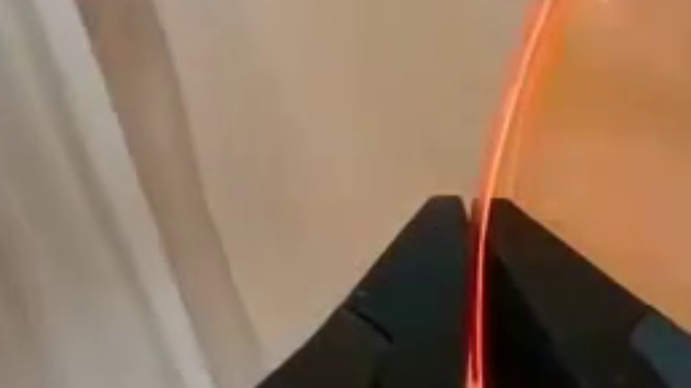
Along the optical axis, the spot at (x=202, y=381) is offset behind the spot at (x=480, y=282) by 11cm.
The scene depth at the spot at (x=52, y=373) is 19cm.
The scene depth at the spot at (x=378, y=325) is 7cm.
Of the spot at (x=453, y=215) and the spot at (x=370, y=28), the lower depth value goes to the spot at (x=453, y=215).
From where the picture was taken, the spot at (x=456, y=121) is about 21cm away.
